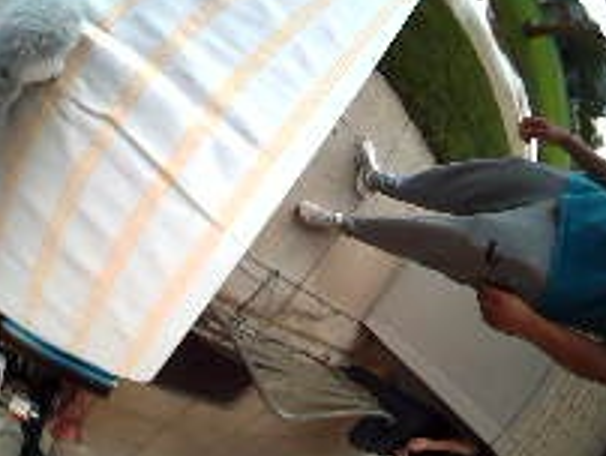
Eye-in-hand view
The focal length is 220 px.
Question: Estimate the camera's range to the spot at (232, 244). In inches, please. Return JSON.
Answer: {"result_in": 8.1}

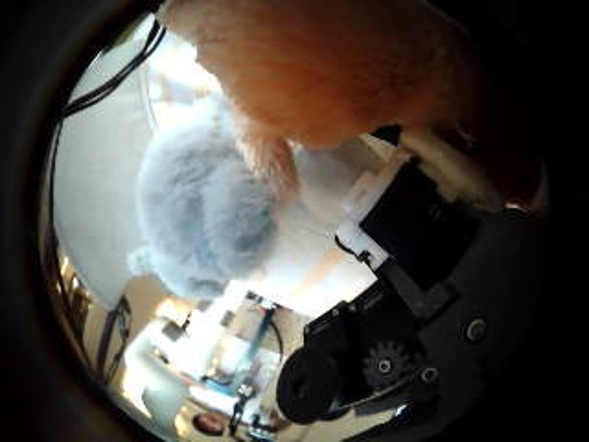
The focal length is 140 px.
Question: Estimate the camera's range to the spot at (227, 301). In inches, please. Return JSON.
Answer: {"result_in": 11.1}

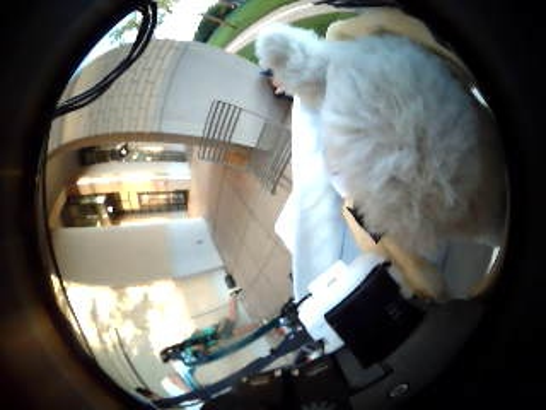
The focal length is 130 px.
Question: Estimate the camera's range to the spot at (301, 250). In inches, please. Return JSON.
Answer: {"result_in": 6.1}

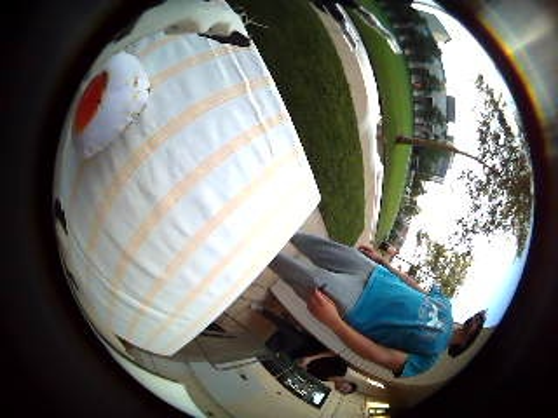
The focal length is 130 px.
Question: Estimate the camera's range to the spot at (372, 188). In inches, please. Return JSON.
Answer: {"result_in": 128.2}

